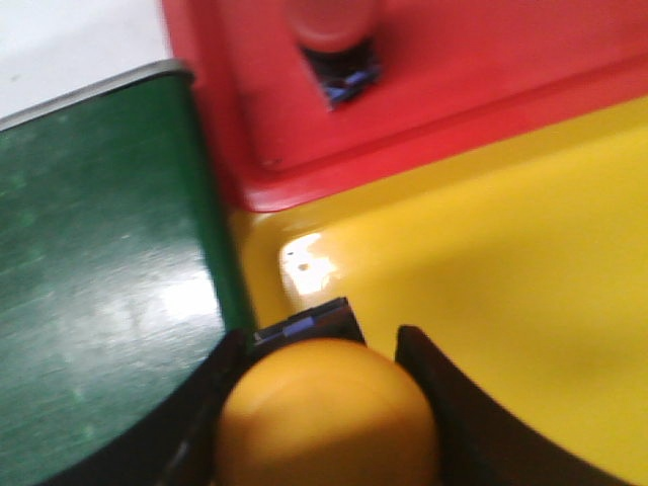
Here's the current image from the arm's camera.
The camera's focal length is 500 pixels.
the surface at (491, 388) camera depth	9.8 inches
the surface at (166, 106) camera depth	7.8 inches
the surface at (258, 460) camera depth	3.1 inches
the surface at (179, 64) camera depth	8.0 inches
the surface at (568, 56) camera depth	10.0 inches
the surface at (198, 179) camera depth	7.8 inches
